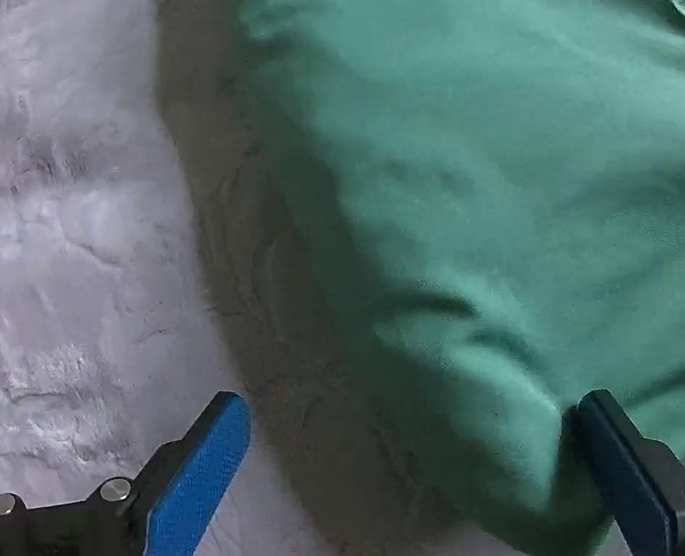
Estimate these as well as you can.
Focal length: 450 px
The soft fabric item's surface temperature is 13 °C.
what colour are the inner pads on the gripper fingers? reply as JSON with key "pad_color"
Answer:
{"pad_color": "blue"}
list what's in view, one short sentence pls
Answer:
A puffy green fabric item, a pale fuzzy surface under it, and two gripper fingers.
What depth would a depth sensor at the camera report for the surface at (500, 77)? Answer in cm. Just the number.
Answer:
11.3
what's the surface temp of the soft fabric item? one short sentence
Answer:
Its surface temperature is 13 °C.
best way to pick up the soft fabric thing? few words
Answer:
Pinch a fold near the corner, lift slowly.
